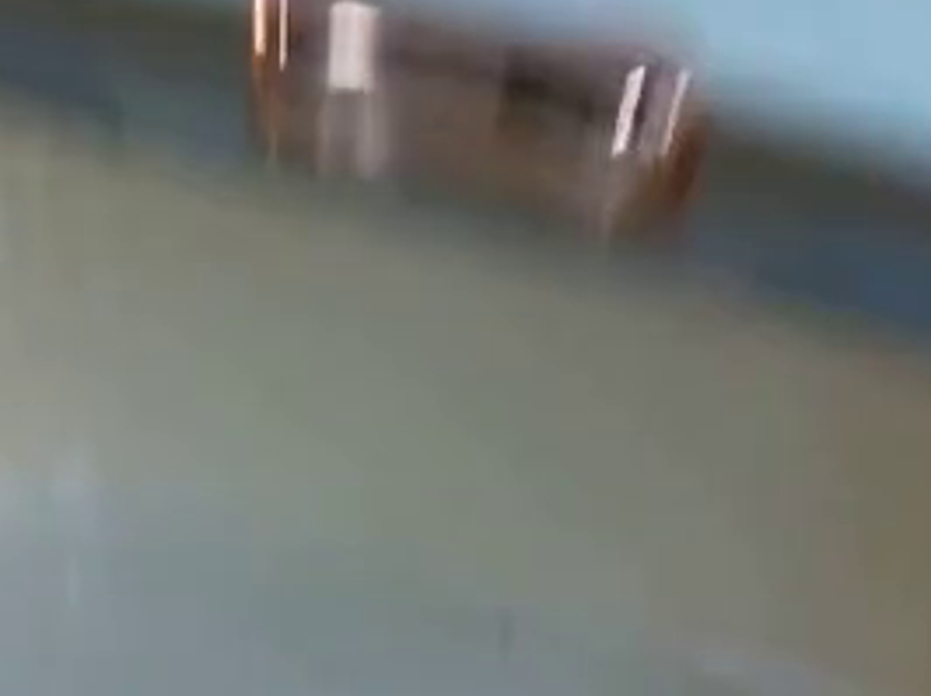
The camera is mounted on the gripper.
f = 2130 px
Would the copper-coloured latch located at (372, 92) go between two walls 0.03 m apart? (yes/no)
Yes.

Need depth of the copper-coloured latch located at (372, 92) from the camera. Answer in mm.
Roughly 217 mm.

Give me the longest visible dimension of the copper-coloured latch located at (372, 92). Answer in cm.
Roughly 4.6 cm.

